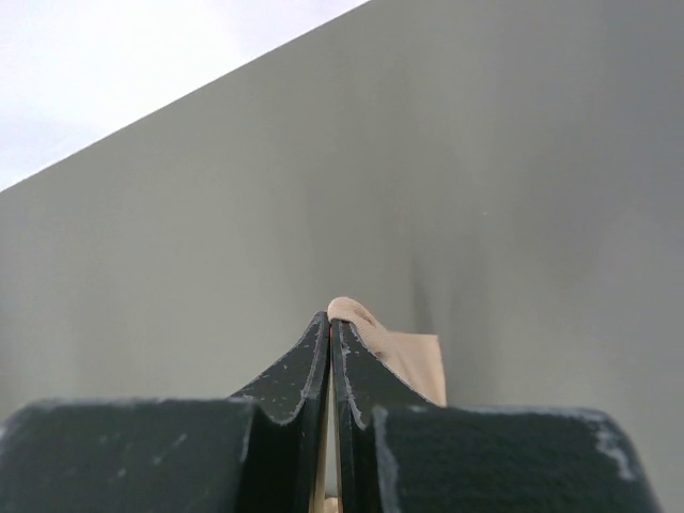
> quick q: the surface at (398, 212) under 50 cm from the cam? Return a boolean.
true
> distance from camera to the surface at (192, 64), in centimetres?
35.3 cm
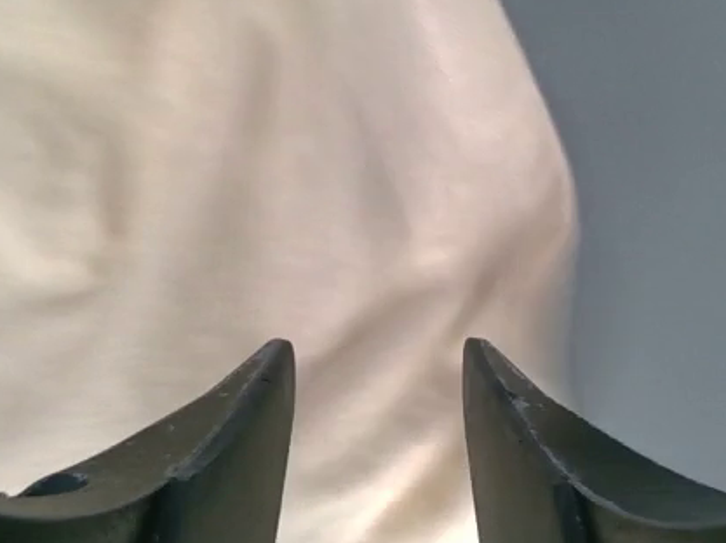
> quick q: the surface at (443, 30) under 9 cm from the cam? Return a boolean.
false
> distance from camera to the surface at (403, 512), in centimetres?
22.9 cm
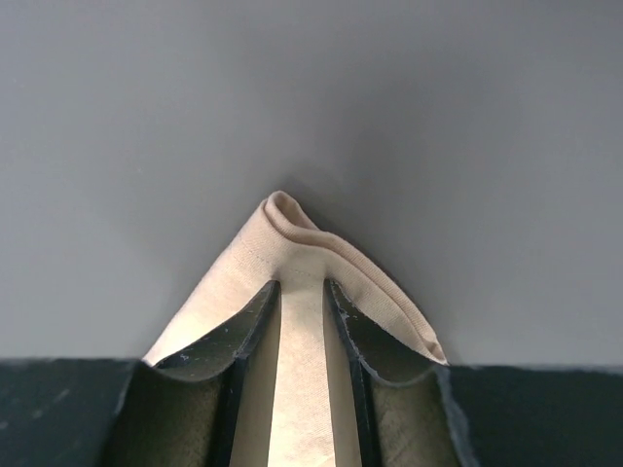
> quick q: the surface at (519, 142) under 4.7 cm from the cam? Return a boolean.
false
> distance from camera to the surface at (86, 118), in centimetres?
17.7 cm
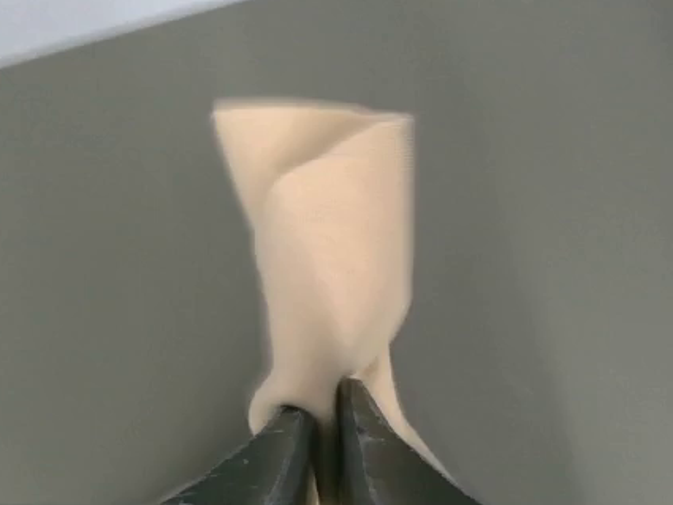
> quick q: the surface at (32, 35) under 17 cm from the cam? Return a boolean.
false
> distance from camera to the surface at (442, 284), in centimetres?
31.3 cm
